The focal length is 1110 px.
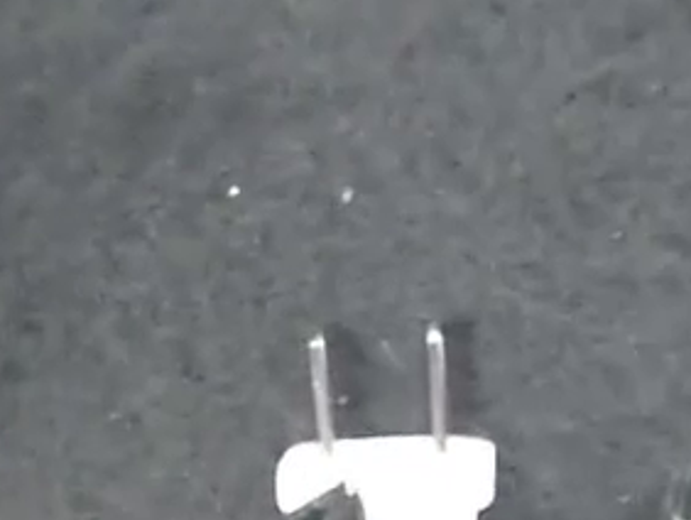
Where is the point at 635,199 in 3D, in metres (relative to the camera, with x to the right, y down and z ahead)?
(0.031, -0.007, 0.118)

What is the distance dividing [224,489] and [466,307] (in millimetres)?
35

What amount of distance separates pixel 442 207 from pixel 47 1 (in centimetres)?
4.4

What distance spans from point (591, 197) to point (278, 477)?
1.86 inches

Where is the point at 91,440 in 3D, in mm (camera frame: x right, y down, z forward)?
(-28, 20, 127)

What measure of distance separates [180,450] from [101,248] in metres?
0.02

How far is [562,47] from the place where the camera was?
0.12 meters

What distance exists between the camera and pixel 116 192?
120 millimetres

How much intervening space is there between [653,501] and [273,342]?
0.05m

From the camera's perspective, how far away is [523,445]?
125mm

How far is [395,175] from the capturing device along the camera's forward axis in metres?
0.12

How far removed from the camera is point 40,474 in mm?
128

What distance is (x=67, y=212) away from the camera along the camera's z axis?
12.1cm

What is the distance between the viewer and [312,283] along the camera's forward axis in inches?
4.79

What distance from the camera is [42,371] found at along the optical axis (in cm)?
12.5

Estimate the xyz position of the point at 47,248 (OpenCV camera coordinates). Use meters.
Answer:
(-0.031, -0.001, 0.122)

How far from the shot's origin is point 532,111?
11.6 centimetres
